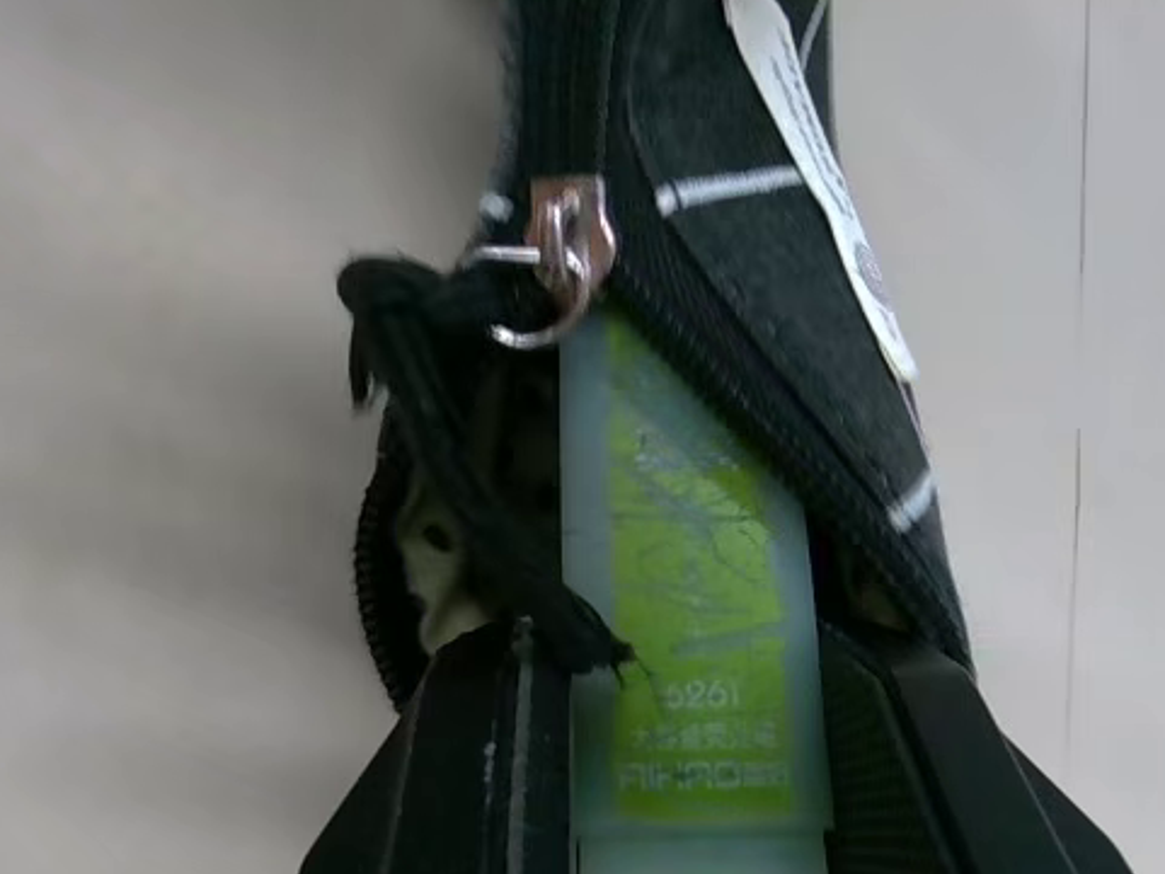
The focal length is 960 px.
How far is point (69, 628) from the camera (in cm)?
14.0
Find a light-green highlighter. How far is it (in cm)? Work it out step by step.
Pixel: (691, 642)
Edges: (598, 610), (811, 602)
Size in the image = √((811 − 598)² + (610 − 602)²) = 213 px
Physical size ≈ 1.9 cm
Depth = focal length × physical size ÷ size in the image = 960 × 1.9 ÷ 213 = 8.6 cm
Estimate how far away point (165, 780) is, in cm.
14.5
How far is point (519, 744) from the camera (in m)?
0.072
